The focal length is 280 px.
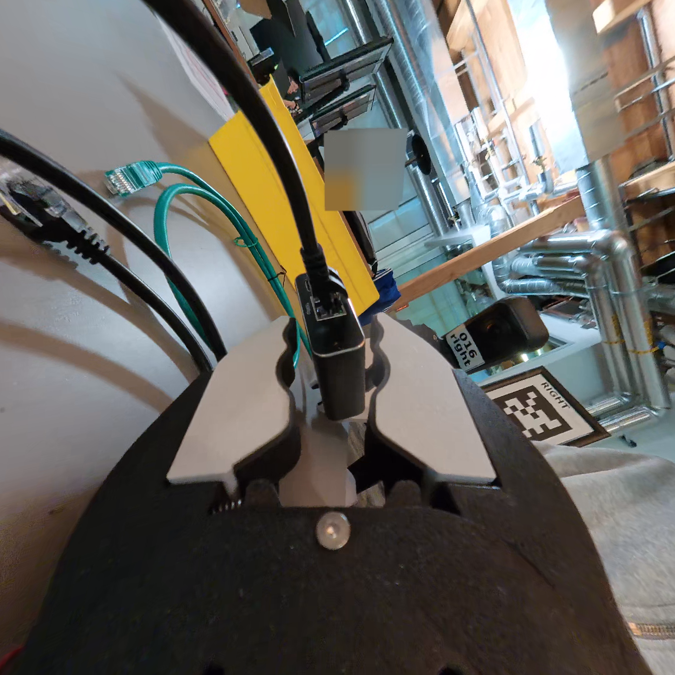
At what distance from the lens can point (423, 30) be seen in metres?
3.71

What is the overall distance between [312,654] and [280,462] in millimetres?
37

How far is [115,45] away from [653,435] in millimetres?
3727

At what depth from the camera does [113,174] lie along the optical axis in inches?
5.48

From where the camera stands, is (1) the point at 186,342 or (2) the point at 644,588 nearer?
(1) the point at 186,342

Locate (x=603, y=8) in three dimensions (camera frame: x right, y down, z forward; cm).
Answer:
(184.2, -227.7, 195.9)

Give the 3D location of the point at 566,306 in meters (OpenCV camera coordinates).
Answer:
(2.790, -0.383, 3.449)

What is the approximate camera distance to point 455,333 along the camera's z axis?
267mm

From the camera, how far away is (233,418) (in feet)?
0.25

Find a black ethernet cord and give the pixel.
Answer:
(314, 263)

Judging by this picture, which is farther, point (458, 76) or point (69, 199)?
point (458, 76)

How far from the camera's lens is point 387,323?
11.6 cm

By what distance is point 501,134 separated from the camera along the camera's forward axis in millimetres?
3991

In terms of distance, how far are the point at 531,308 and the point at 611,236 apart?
2.67m

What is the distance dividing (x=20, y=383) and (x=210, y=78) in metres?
0.71

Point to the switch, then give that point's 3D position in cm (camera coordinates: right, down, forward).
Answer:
[338,368], at (0.0, 1.4, 12.3)

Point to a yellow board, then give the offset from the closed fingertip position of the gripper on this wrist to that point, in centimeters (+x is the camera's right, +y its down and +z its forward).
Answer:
[263, 190], offset (-9.2, -17.5, 21.1)

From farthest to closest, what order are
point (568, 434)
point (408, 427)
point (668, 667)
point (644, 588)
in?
1. point (568, 434)
2. point (644, 588)
3. point (668, 667)
4. point (408, 427)

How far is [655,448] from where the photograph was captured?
228.8 centimetres

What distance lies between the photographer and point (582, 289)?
276.8 cm
